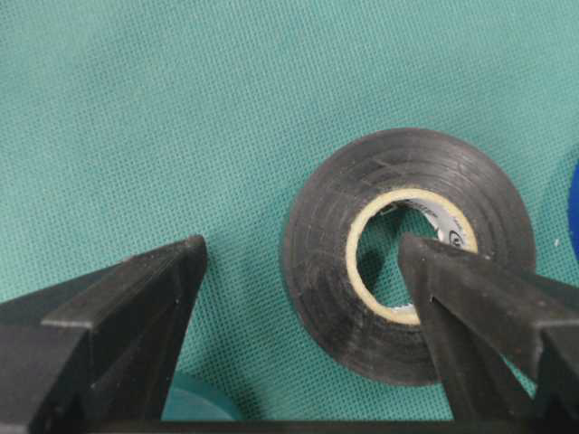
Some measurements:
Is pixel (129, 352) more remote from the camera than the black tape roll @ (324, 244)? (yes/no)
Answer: No
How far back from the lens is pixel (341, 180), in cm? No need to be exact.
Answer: 16 centimeters
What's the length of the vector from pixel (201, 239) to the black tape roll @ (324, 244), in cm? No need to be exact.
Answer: 3 centimeters
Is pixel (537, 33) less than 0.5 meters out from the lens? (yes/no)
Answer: Yes
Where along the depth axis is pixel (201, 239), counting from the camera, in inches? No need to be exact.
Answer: 6 inches
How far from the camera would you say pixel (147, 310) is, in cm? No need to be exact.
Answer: 11 centimeters
